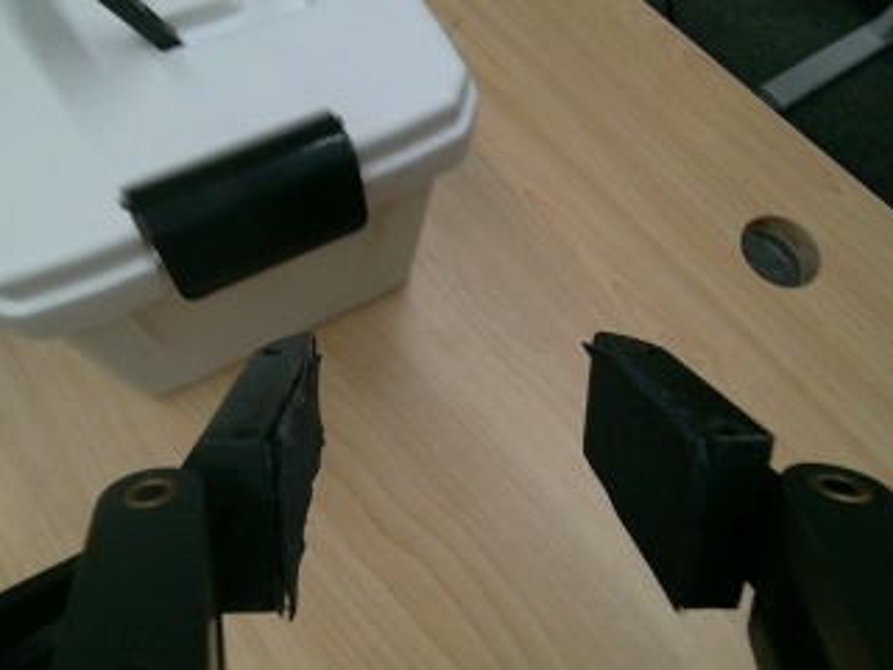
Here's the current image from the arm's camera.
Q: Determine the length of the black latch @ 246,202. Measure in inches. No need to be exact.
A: 3 inches
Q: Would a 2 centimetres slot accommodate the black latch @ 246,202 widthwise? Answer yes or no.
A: no
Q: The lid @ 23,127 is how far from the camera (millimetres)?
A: 184 millimetres
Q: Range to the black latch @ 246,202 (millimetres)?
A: 183 millimetres
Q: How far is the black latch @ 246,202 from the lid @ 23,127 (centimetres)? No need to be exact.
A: 7 centimetres
